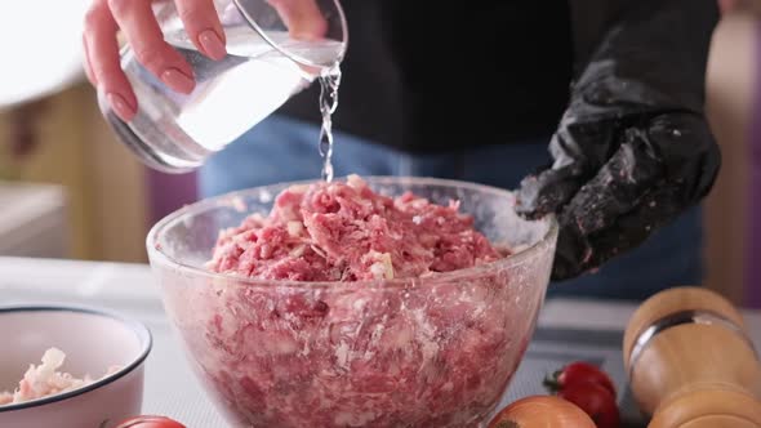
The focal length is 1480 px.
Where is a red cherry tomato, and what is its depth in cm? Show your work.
Location: (579, 377)
Edge pixels: (544, 380), (612, 379)
Span in pixels = sqrt((612 - 544)**2 + (380 - 379)**2) = 68 px
Actual span ~ 3.5 cm
Depth = focal length * actual span / span in pixels = 1480 * 3.5 / 68 = 76.2 cm
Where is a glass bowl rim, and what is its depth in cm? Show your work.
Location: (382, 284)
Edge pixels: (146, 241), (556, 233)
Span in pixels = sqrt((556 - 146)**2 + (241 - 233)**2) = 410 px
Actual span ~ 19.9 cm
Depth = focal length * actual span / span in pixels = 1480 * 19.9 / 410 = 71.8 cm
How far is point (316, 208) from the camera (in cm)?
73.4
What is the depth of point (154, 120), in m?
0.807
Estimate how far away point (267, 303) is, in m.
0.673
